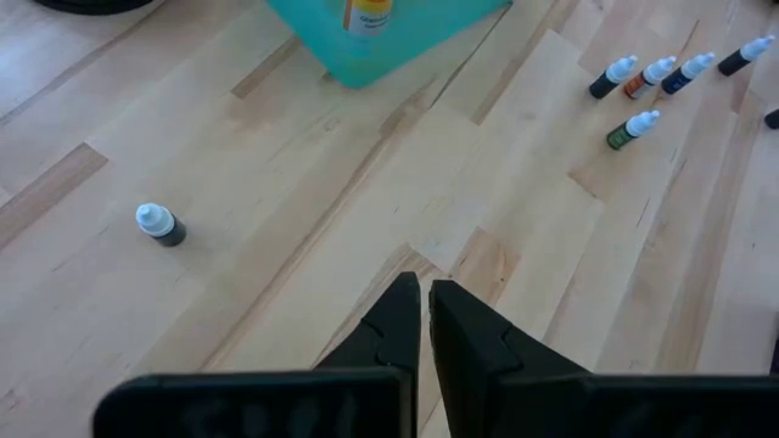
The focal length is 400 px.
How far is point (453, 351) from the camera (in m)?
0.081
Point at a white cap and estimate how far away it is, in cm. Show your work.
Position in the image: (155, 219)
Endpoints: (147, 234), (161, 205)
Size in the image = √((161 − 147)² + (234 − 205)²) = 32 px
Real size ≈ 1.9 cm
Depth = focal length × real size ÷ size in the image = 400 × 1.9 ÷ 32 = 23.8 cm
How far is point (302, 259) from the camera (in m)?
0.277
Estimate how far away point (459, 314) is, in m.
0.080
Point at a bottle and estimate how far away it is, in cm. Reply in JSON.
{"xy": [639, 125], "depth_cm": 33.9}
